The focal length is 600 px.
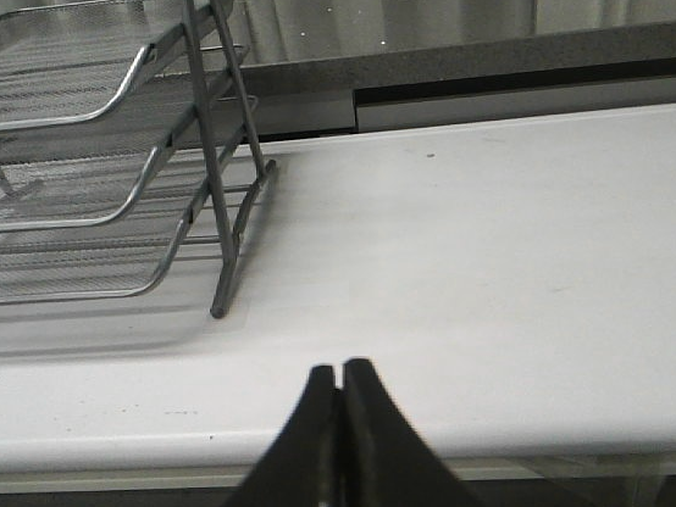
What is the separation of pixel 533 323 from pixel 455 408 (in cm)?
9.4

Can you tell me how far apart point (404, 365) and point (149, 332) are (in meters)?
0.190

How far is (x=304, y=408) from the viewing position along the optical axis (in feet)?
0.312

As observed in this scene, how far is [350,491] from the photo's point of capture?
3.68 inches

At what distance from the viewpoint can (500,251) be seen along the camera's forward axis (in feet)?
1.561

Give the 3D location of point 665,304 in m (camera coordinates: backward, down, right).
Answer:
(-0.397, 0.033, 0.217)

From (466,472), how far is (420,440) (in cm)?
27.7

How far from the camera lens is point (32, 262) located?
53.5cm

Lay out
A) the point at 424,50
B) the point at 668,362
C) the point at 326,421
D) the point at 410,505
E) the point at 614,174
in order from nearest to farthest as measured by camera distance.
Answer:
the point at 410,505 < the point at 326,421 < the point at 668,362 < the point at 614,174 < the point at 424,50

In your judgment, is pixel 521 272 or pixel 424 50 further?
pixel 424 50

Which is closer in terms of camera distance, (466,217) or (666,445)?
(666,445)

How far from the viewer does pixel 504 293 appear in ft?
1.403

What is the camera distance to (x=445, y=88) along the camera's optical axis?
0.673 m

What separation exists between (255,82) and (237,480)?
466 mm

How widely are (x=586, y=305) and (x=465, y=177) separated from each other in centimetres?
22.7

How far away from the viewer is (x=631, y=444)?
0.313 metres

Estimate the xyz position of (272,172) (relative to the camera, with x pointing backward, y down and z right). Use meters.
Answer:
(-0.648, -0.088, -0.071)

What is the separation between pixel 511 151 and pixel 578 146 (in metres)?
0.068

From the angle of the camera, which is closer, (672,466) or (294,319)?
(672,466)

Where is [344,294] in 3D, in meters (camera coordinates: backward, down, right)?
(-0.450, 0.031, 0.005)

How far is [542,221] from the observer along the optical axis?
0.509m

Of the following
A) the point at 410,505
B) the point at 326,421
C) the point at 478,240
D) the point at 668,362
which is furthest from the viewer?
the point at 478,240

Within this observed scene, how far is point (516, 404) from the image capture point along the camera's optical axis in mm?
338
